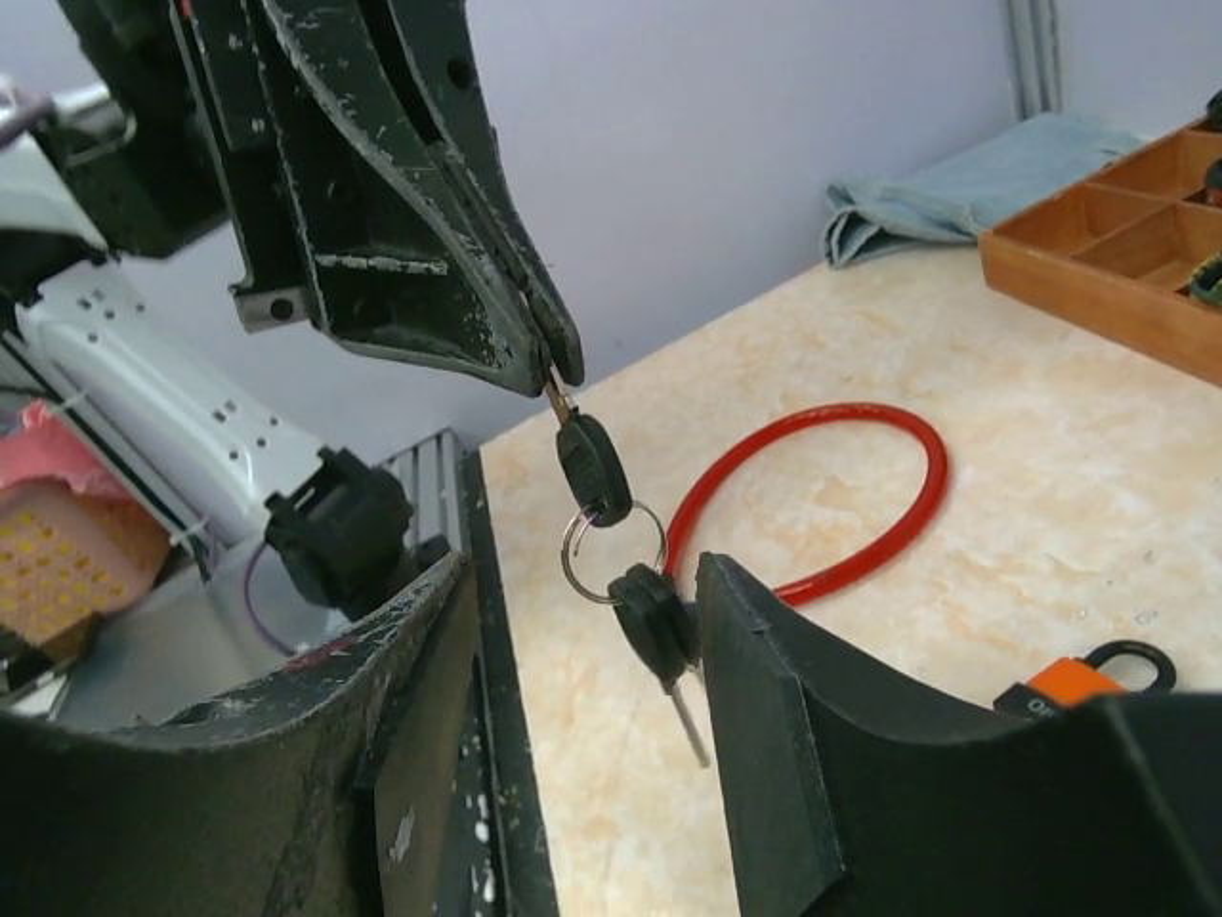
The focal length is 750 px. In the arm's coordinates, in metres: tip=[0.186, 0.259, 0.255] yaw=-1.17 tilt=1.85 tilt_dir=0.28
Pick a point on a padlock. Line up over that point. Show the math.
Padlock: at (1066, 682)
Spot straight below the gripper: below the image
Error right in the image ≈ 0.128 m
Error up in the image ≈ 0.101 m
Image right, in the arm's axes = (cos(yaw), sin(yaw)) = (cos(-1.17), sin(-1.17)) = (0.390, -0.921)
Image up, in the arm's axes = (-sin(yaw), cos(yaw)) = (0.921, 0.390)
Move = error right × image right + error up × image up = 0.128 × (0.390, -0.921) + 0.101 × (0.921, 0.390) = (0.143, -0.078) m
New position = tip + move = (0.186, 0.259) + (0.143, -0.078) = (0.329, 0.181) m
Distance to move = √(0.143² + (-0.078)²) = 0.163 m
Lined up before the move (within 0.02 m)? 0.163 ≥ 0.02, so no
